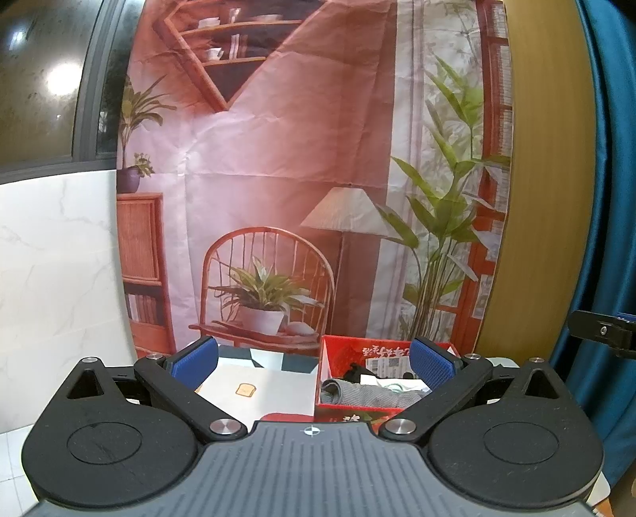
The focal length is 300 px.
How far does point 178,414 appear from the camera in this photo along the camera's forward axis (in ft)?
0.210

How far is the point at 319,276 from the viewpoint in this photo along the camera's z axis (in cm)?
86.0

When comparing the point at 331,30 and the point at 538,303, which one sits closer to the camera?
the point at 331,30

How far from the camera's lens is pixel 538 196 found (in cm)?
67.3

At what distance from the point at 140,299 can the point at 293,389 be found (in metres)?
0.669

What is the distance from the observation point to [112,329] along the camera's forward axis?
105.7cm

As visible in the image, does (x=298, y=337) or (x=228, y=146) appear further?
(x=298, y=337)

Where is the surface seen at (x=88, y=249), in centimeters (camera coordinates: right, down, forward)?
(-88.6, -6.6, 92.7)

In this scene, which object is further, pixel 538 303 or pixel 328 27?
pixel 538 303

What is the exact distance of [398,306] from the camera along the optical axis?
34.16 inches

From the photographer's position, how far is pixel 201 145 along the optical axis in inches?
30.99

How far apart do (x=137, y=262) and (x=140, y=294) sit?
4.55 inches

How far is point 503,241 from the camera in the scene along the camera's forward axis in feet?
2.553

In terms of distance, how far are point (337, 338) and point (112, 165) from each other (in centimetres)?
109.1

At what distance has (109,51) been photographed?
0.847 m

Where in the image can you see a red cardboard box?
(329, 358)

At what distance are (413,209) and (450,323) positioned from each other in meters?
0.385

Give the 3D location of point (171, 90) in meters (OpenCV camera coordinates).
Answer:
(-0.448, -0.556, 0.745)

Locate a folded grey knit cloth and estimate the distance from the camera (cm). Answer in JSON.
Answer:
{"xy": [357, 393], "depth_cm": 46.4}

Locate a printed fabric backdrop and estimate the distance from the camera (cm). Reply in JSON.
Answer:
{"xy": [301, 167], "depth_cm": 78.2}
